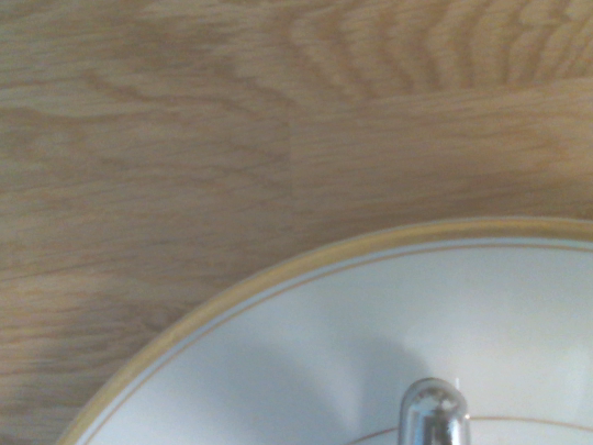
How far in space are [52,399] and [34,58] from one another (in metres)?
0.096

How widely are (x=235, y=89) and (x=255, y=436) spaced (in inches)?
3.53

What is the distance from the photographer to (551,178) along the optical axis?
6.51 inches

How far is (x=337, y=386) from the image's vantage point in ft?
0.496

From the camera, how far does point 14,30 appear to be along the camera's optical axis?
19.3cm

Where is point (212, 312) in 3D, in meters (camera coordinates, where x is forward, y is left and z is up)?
(0.154, 0.019, -0.021)

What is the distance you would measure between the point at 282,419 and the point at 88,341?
2.51 inches

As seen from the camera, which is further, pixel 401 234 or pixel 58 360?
pixel 58 360

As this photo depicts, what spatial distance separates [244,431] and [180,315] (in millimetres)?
40

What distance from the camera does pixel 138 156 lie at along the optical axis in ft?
0.605

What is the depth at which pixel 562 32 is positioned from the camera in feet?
0.547

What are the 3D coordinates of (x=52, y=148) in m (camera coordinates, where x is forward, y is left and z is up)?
(0.189, 0.069, 0.021)

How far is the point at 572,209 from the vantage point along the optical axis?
16.4cm

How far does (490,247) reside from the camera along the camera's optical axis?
143mm

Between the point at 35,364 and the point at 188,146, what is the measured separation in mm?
74

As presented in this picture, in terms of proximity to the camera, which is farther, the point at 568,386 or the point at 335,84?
the point at 335,84

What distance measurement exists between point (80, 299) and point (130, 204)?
30 mm

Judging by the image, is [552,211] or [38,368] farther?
[38,368]

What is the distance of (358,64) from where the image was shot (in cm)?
17.5

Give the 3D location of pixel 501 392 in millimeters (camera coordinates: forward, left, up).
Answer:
(146, -44, -37)

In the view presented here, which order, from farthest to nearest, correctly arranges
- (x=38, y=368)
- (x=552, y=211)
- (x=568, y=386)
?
(x=38, y=368), (x=552, y=211), (x=568, y=386)

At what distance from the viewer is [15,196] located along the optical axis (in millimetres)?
190

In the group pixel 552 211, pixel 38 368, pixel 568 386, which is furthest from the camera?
pixel 38 368
